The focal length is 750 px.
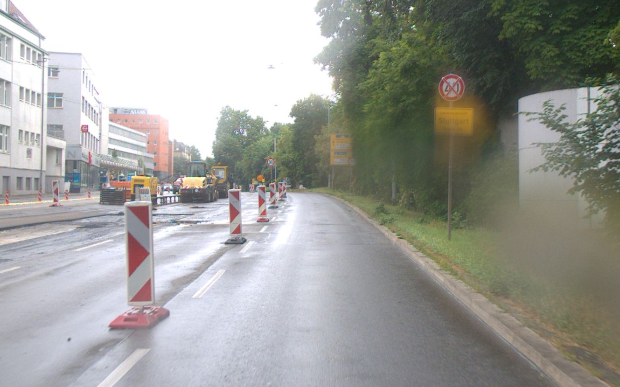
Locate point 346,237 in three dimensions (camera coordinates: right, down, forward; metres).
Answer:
(0.97, 1.08, 19.71)

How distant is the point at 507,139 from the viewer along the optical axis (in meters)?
26.9

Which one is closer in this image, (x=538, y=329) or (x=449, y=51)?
(x=538, y=329)

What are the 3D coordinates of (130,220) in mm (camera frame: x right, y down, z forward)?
(-1963, 279, 8324)

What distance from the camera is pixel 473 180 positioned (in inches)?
1052

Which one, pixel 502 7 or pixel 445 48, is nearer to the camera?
pixel 502 7

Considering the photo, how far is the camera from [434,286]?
10.8 meters

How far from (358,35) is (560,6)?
51851mm

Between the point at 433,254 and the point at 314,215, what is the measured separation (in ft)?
53.4

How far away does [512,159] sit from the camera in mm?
24945

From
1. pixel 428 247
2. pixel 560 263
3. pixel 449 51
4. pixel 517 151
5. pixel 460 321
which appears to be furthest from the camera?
pixel 449 51

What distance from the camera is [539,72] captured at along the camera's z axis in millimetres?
25677

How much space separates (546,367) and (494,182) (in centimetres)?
1910

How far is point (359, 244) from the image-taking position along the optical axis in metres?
17.4

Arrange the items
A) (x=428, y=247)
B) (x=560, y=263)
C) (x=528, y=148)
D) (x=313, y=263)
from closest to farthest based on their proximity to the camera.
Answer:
(x=560, y=263) → (x=313, y=263) → (x=428, y=247) → (x=528, y=148)

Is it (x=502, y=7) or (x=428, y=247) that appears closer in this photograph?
(x=428, y=247)

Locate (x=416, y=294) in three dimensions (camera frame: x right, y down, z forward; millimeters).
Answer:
(1444, 1314, 10206)

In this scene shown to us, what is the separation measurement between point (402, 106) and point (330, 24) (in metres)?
39.7

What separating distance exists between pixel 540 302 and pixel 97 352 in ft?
15.0

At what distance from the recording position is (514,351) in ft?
23.7

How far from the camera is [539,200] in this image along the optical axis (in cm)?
2209

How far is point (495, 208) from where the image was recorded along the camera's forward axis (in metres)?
24.4

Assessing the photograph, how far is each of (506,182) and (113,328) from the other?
1871 centimetres
